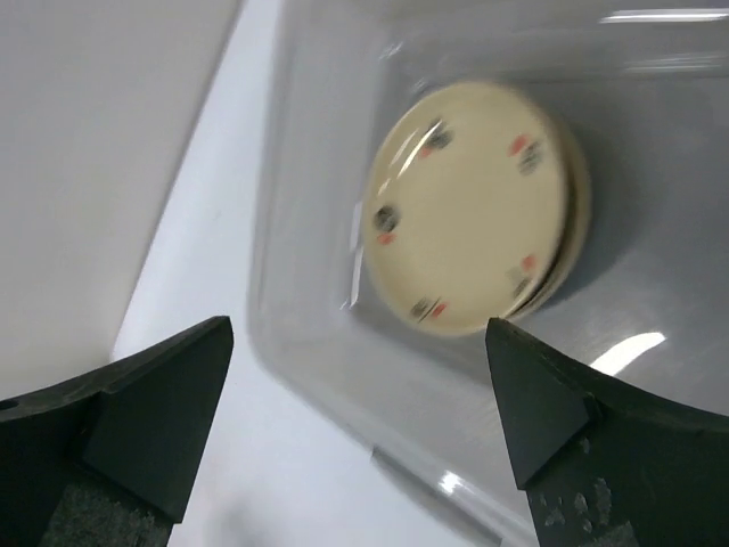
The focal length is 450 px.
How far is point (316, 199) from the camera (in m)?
0.39
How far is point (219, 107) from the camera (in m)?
0.59
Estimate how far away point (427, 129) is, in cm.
29.5
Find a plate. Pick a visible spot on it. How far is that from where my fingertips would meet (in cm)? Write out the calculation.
Where the fingertips would meet: at (356, 327), depth ≈ 14.9 cm
Plate: at (464, 207), depth ≈ 27.9 cm
Ahead = object depth − fingertip depth = 27.9 − 14.9 = 13.0 cm
Right of the fingertips ≈ 6.2 cm
Down from the fingertips ≈ -5.8 cm
Total distance = √(ahead² + right² + down²) = √(13.0² + 6.2² + (-5.8)²) = 15.5 cm
